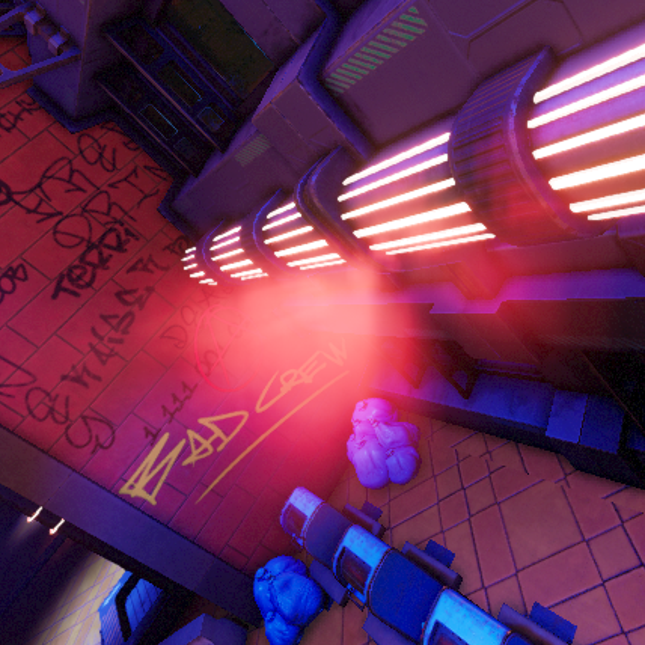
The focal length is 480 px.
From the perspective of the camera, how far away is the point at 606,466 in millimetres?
5244

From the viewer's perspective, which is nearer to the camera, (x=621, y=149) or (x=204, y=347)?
(x=621, y=149)

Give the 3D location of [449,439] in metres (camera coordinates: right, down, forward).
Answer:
(2.06, 1.81, 7.79)

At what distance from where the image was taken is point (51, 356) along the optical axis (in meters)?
7.07

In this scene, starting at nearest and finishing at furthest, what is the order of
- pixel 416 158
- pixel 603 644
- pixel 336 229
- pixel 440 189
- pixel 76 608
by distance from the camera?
pixel 440 189 → pixel 416 158 → pixel 336 229 → pixel 603 644 → pixel 76 608

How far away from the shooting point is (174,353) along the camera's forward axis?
7788 millimetres

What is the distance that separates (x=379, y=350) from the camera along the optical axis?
7.65m

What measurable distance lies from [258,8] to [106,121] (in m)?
4.58

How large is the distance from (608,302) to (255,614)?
753 cm

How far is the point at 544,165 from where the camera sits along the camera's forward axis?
1933mm

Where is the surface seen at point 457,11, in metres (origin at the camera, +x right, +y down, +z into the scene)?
(0.66, -1.53, 2.14)

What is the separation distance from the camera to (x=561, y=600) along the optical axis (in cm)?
519

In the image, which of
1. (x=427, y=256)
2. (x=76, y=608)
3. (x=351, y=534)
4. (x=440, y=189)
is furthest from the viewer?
(x=76, y=608)

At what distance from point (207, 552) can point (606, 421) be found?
19.8 ft

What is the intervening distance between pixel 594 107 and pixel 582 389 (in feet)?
14.5

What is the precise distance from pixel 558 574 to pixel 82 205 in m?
7.61

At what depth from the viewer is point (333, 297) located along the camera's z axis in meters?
6.87

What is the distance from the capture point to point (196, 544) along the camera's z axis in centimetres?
799

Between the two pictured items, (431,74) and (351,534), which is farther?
(351,534)

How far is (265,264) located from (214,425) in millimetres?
4028

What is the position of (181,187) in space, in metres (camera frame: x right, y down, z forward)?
(-2.11, -2.09, 7.39)

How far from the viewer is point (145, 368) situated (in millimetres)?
7612

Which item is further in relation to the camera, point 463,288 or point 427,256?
point 463,288
